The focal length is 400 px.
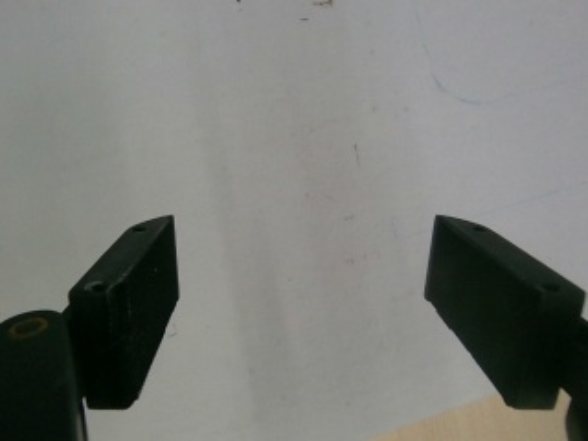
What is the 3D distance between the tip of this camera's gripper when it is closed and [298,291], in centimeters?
14.4

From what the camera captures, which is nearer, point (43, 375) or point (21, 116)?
point (43, 375)

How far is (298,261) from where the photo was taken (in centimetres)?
25.1

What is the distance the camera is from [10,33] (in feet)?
0.69

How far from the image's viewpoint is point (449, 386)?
27.9 centimetres

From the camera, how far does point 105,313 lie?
0.07 meters

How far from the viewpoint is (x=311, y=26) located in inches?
9.78

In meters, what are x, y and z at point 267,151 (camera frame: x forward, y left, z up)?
(0.244, 0.017, 0.042)

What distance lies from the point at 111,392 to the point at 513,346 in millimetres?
74

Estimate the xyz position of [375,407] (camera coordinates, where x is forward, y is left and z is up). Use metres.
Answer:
(0.267, -0.053, -0.123)

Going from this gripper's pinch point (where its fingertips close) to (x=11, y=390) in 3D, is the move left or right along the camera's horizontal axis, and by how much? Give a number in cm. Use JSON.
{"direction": "left", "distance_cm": 3.8}

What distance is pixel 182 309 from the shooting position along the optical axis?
236 millimetres

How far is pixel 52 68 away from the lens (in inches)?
8.47

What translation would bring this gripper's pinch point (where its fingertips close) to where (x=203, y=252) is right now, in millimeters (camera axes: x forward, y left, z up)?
(125, 56, -13)

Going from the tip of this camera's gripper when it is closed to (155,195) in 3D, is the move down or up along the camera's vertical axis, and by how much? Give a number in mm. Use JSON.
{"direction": "up", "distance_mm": 21}

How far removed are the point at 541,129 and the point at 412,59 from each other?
106mm

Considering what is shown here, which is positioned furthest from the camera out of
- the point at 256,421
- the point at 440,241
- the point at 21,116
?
the point at 256,421

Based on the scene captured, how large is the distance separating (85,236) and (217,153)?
0.09m

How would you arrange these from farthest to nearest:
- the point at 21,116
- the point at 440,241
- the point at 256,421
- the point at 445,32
the point at 445,32 > the point at 256,421 > the point at 21,116 > the point at 440,241

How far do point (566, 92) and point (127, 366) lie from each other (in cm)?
33.3

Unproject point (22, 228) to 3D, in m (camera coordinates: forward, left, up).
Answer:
(0.214, 0.153, -0.005)

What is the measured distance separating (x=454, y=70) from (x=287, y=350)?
0.698ft

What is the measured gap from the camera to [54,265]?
218 mm

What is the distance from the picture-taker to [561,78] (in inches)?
11.42

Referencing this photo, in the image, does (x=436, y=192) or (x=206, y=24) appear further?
(x=436, y=192)

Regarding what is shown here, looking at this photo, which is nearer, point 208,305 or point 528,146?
point 208,305

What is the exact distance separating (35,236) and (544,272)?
238 millimetres
